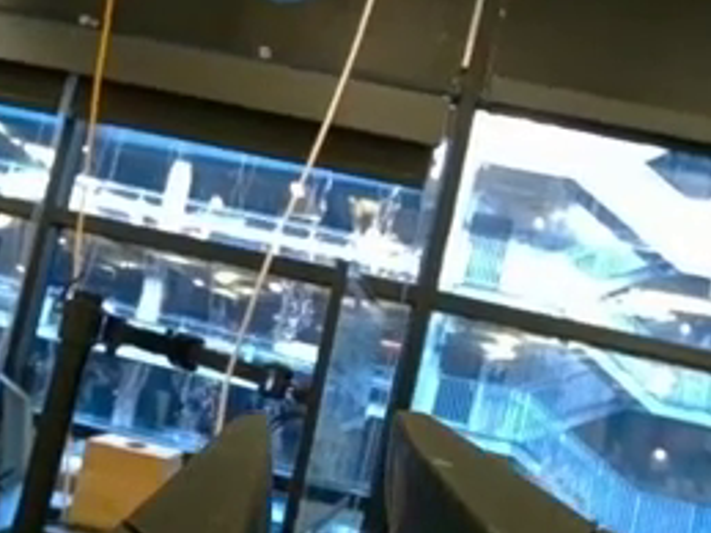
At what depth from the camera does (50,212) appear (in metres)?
3.62

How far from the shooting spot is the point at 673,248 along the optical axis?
3.64 m

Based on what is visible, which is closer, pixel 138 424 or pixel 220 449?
pixel 220 449

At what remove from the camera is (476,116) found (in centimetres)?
366.3

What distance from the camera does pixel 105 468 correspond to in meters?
1.44

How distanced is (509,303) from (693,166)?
89.5 centimetres

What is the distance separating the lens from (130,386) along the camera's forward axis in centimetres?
294.1

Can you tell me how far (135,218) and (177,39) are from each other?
753 mm

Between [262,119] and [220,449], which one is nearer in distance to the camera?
[220,449]

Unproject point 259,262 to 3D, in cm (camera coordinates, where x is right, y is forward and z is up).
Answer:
(-40.1, 359.4, 1.5)

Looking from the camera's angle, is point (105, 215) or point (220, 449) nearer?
point (220, 449)

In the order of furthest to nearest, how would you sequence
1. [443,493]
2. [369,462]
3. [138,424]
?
[369,462] > [138,424] > [443,493]

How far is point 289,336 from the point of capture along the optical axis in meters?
3.56

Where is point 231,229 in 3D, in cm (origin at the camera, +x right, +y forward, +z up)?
(-51.5, 360.9, 15.0)

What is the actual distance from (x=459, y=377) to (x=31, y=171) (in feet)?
6.48

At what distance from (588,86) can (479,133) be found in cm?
44.8

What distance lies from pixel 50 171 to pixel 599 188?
2.25 metres

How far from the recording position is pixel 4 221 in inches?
143.54

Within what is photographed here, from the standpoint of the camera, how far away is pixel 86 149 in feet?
11.94

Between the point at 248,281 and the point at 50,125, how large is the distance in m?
1.09

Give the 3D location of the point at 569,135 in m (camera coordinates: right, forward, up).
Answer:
(0.831, 3.667, 0.513)

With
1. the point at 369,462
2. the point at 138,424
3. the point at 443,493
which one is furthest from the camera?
the point at 369,462

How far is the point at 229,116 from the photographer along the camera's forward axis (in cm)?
367.1
